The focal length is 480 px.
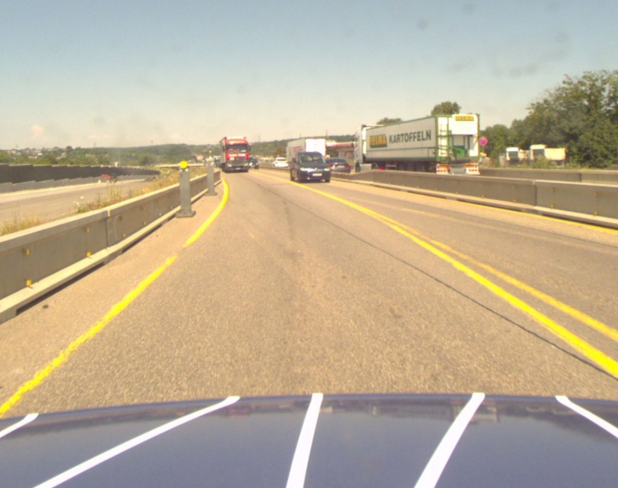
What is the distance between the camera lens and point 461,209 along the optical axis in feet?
43.7

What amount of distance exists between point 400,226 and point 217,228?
4.17 metres

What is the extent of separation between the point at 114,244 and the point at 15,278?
280 cm

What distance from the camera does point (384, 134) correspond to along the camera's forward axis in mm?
30723

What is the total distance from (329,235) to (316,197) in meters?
8.26

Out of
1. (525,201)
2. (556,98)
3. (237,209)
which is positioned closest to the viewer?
(525,201)

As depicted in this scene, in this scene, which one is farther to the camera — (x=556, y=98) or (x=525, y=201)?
(x=556, y=98)

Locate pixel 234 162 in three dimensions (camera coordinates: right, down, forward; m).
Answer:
(-7.88, -8.76, 50.38)

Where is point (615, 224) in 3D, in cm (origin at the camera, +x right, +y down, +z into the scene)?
(561, -37, 865)

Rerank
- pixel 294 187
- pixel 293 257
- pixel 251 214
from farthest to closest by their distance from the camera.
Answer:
pixel 294 187 → pixel 251 214 → pixel 293 257

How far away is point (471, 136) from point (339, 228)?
15.6 metres

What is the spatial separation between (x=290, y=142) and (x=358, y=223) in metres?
59.7

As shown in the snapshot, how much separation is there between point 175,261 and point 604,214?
25.7 feet

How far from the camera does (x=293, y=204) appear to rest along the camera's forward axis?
51.2 ft

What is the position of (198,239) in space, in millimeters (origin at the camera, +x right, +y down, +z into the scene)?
(-2258, -139, 9977)

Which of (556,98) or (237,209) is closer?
(237,209)

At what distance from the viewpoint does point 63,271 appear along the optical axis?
635 cm

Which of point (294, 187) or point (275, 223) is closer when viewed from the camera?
point (275, 223)

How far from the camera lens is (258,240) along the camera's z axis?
9518 millimetres

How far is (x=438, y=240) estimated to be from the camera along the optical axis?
8.68m

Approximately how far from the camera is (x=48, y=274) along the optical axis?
19.9 feet

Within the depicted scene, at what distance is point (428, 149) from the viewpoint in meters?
24.8

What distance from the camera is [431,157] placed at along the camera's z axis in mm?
24391
